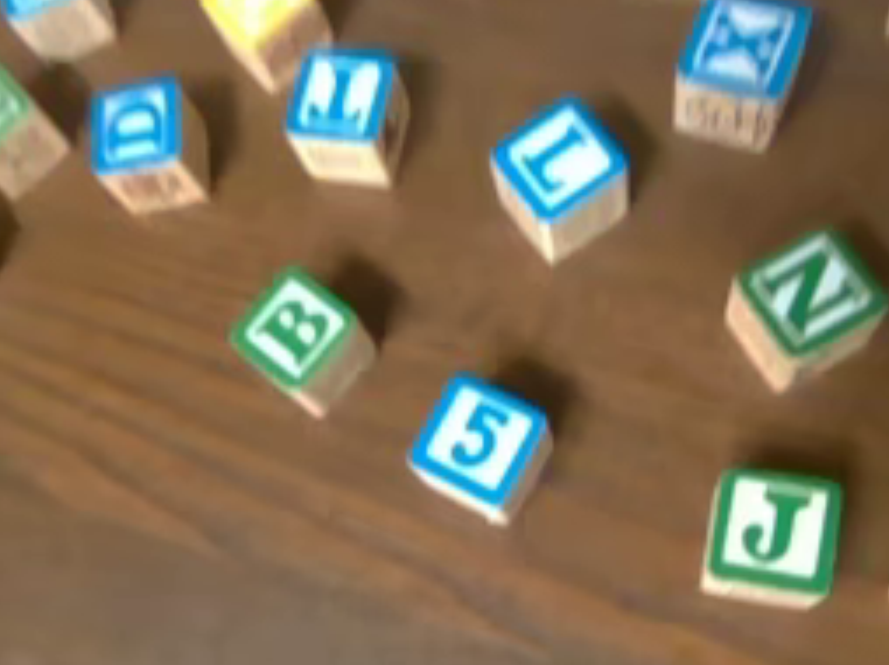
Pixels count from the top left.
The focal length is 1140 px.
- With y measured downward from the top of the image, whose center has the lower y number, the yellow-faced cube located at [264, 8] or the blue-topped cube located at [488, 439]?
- the yellow-faced cube
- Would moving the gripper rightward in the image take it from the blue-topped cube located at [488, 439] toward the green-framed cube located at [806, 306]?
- yes
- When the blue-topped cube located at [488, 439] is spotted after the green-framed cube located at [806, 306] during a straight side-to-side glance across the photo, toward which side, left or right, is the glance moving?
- left
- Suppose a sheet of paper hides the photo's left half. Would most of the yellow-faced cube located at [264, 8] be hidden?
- yes
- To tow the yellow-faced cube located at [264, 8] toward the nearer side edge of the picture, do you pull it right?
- no
